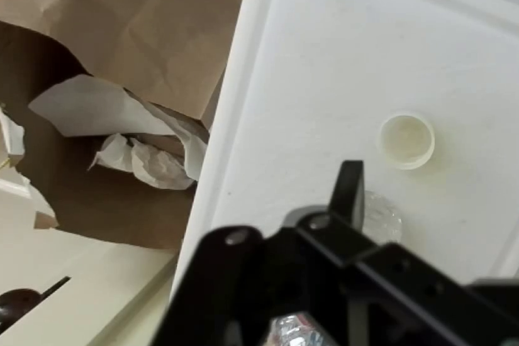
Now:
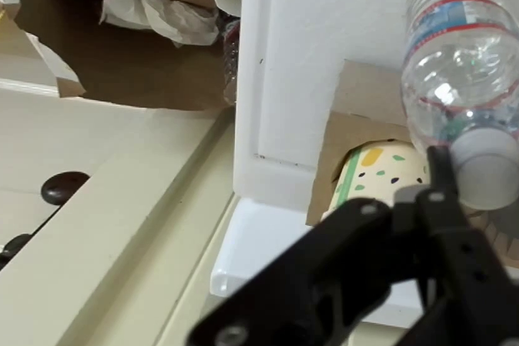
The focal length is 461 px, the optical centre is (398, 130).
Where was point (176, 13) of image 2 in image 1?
[160, 162]
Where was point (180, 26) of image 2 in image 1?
[160, 174]
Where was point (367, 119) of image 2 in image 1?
hidden
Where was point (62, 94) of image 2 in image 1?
[37, 226]
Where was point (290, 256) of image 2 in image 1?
on the gripper
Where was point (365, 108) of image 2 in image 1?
hidden
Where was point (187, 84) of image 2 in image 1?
[154, 223]
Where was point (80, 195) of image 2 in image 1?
[22, 323]
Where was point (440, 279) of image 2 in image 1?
on the gripper
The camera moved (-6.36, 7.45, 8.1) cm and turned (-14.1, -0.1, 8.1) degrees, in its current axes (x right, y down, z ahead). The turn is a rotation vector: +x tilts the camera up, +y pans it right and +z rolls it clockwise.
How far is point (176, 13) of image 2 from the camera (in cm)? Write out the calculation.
In image 1: (160, 162)
Lens distortion: small
With the camera's turn undone = (160, 162) rotated by (14.1, 0.1, -8.1) degrees = (159, 82)
Disparity in y = 82 - 13 = 69 px
Pixels from centre = 82 - 130 = -48 px
Depth = (focal length · move down - pixels from centre · move ahead) / disparity = (461 · 7.45 - (-48) · 8.1) / 69 = (3434.45 - (-388.8)) / 69 = 3823.25 / 69 = 55.4 cm
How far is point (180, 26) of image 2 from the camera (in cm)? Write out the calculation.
In image 1: (160, 174)
Lens distortion: small
With the camera's turn undone = (160, 174) rotated by (14.1, 0.1, -8.1) degrees = (162, 94)
Disparity in y = 94 - 26 = 68 px
Pixels from centre = 94 - 130 = -36 px
Depth = (focal length · move down - pixels from centre · move ahead) / disparity = (461 · 7.45 - (-36) · 8.1) / 68 = (3434.45 - (-291.6)) / 68 = 3726.05 / 68 = 54.8 cm
